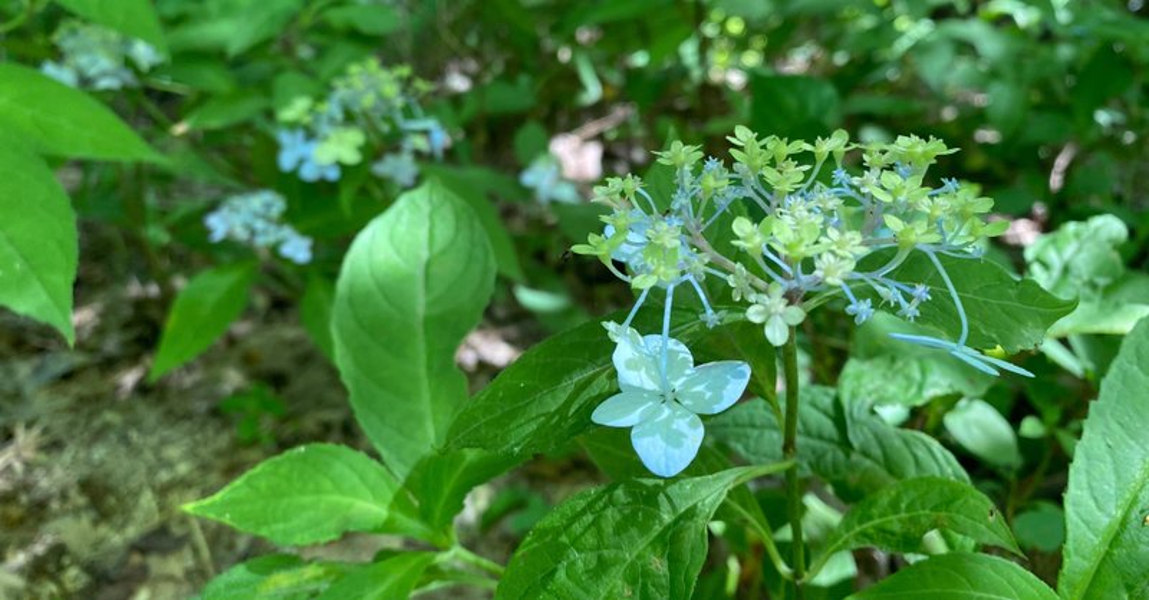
Prompt: how wide would u say the four-petaled blue flower at [667, 398] is
I need it in cm.
Response: 2.2 cm

Prompt: 2.1 cm wide hole, the pointed leaf at [410, 319] pass or not
(yes/no)
Response: No

Prompt: I'd like to know the width of the white-blue petal at [668, 439]. I need it in cm.
Response: 1.3 cm

Prompt: How far back from the lens is the white-blue petal at [668, 439] in cm?
Response: 24.1 cm

